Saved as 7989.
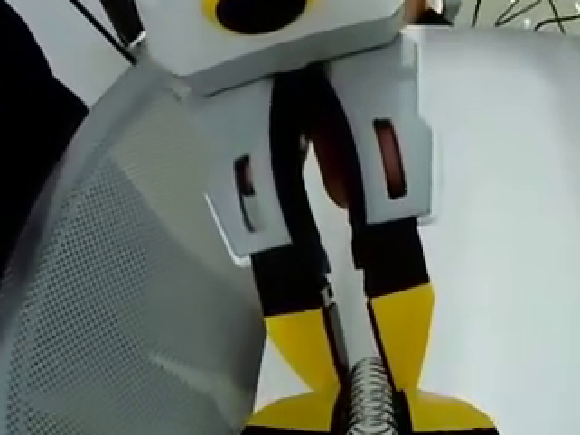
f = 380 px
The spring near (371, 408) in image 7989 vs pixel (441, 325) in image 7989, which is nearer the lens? The spring near (371, 408) in image 7989.
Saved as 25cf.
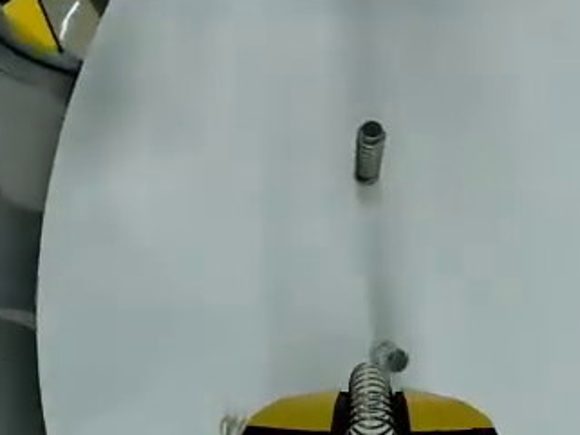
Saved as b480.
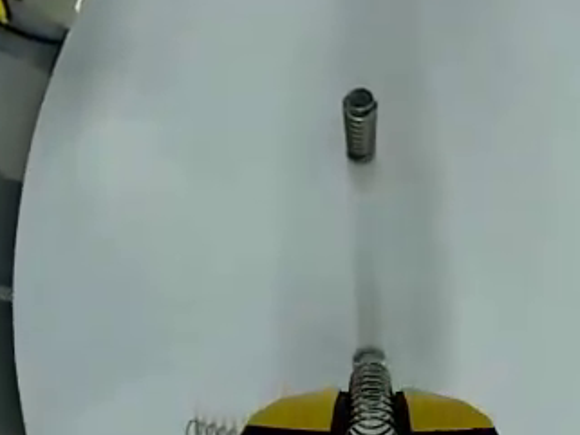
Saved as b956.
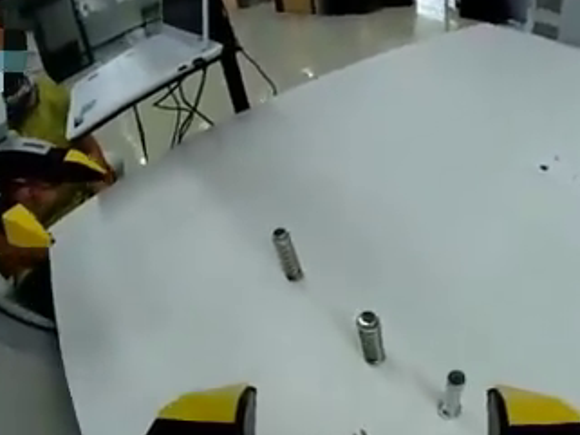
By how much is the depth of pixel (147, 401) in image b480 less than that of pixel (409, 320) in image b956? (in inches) 3.9 inches.
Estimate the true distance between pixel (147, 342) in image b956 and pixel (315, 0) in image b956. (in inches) 195.0 inches.
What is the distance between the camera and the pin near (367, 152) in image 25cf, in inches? 8.2 inches.
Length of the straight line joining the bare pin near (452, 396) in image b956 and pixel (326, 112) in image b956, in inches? 20.0 inches.
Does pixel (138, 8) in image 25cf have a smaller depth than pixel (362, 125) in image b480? No.
